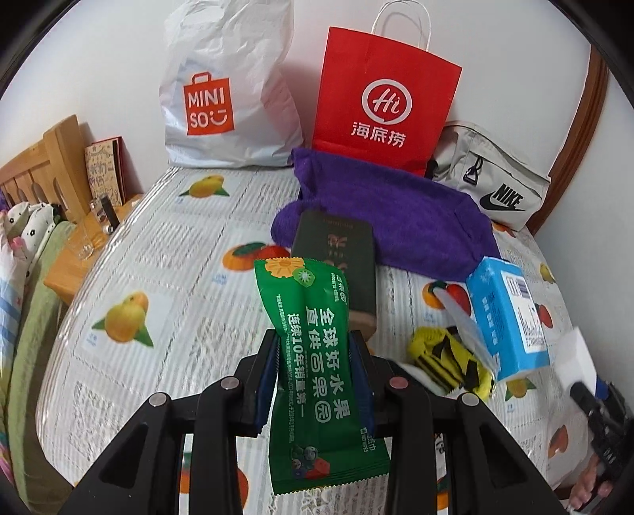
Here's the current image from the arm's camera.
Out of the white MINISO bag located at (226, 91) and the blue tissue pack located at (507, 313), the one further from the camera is the white MINISO bag.
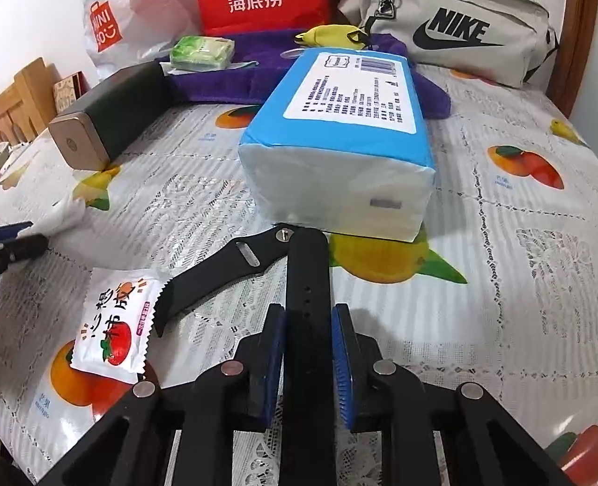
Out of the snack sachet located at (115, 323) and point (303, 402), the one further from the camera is the snack sachet located at (115, 323).
